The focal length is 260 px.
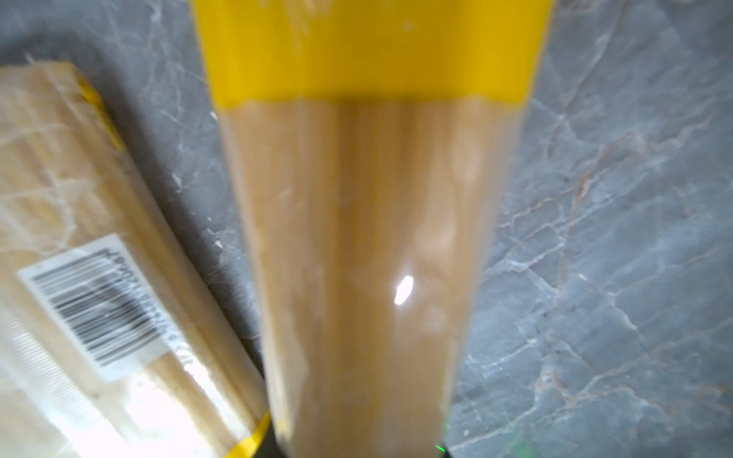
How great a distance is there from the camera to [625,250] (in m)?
0.09

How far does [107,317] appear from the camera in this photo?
0.08m

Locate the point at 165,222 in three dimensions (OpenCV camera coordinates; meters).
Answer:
(-0.062, -0.002, 0.086)

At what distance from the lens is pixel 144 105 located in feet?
0.26

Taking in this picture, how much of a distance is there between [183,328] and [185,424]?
0.04m

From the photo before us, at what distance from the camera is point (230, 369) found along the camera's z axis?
0.10 metres

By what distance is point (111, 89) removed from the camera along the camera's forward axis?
79 mm

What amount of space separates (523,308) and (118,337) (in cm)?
14.4

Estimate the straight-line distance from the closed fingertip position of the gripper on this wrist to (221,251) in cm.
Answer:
6.4

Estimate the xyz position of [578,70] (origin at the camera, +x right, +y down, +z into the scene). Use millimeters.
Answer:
(67, -43, 75)

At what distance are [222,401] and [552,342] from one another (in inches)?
5.33

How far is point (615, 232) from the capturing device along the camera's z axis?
91mm

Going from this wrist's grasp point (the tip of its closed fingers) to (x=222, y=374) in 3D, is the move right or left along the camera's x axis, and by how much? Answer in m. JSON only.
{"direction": "left", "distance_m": 0.047}

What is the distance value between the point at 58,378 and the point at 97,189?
0.06 m

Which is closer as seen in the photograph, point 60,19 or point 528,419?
point 60,19

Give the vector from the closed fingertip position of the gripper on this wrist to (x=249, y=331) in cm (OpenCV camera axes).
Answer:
(-4.3, -0.9, 1.7)

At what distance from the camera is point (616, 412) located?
121mm

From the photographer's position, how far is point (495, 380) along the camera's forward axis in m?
0.12

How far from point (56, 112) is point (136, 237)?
0.04m

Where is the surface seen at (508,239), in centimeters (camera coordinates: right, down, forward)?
(5.7, 0.4, 9.3)

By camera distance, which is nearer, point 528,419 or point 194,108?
point 194,108

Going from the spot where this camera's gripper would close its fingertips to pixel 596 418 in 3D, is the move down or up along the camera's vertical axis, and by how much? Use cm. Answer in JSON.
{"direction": "down", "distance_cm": 3.4}

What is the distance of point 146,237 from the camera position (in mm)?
81

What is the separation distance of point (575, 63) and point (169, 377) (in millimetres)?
158

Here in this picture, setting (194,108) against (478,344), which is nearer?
(194,108)
